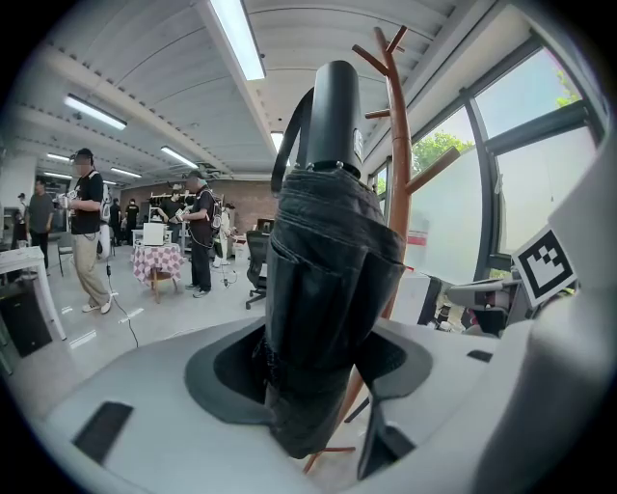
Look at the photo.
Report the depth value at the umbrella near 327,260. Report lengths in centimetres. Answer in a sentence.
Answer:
The camera sees the umbrella near 327,260 at a depth of 7.1 centimetres.
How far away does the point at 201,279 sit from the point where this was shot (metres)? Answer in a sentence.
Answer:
From where the picture was taken, the point at 201,279 is about 1.823 metres away.
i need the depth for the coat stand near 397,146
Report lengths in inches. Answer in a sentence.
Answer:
From the viewpoint of this photo, the coat stand near 397,146 is 7.4 inches away.
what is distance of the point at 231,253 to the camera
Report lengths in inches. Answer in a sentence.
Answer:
In this image, the depth of the point at 231,253 is roughly 159.1 inches.
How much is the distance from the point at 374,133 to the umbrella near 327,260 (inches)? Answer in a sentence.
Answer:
In the real scene, the point at 374,133 and the umbrella near 327,260 are separated by 108.2 inches, point to point.
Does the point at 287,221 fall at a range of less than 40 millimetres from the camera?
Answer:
no
